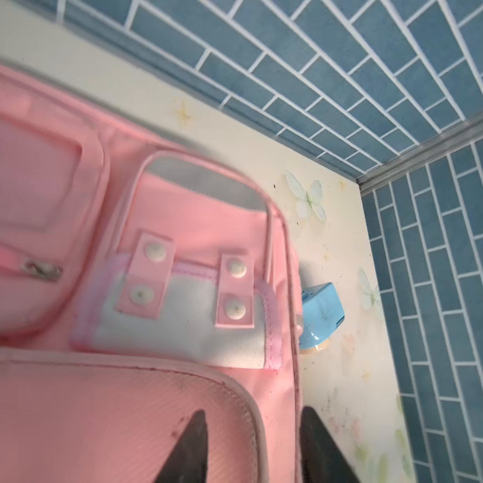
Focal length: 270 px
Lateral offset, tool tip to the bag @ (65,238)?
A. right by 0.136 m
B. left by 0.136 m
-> B
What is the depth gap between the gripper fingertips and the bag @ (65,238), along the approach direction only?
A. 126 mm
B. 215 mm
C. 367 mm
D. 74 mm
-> A
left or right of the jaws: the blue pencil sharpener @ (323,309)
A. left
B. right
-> B
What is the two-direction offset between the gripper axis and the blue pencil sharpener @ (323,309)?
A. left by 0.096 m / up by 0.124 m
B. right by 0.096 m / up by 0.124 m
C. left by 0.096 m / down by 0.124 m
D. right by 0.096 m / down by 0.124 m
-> D
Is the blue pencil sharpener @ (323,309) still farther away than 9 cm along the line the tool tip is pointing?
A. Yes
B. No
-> A
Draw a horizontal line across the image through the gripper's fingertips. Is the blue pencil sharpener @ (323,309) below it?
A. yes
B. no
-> B
